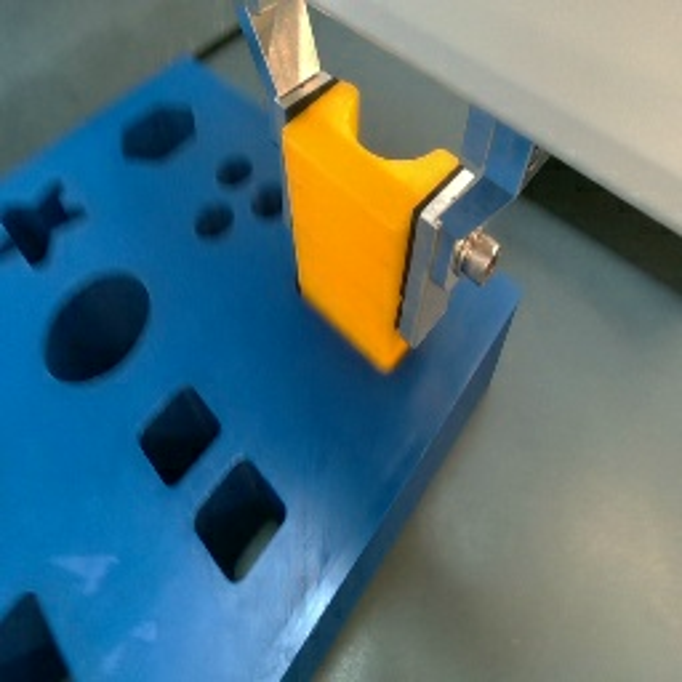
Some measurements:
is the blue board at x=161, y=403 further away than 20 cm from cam Nope.
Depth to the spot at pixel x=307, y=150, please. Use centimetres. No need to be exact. Around 12 cm.
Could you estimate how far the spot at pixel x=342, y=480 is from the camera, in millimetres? Somewhere near 131 mm.
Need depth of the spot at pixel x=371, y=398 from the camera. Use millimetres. 143 mm or so.
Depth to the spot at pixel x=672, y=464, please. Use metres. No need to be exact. The depth is 0.18 m.
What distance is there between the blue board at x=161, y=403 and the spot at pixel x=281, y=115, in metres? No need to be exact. 0.08 m
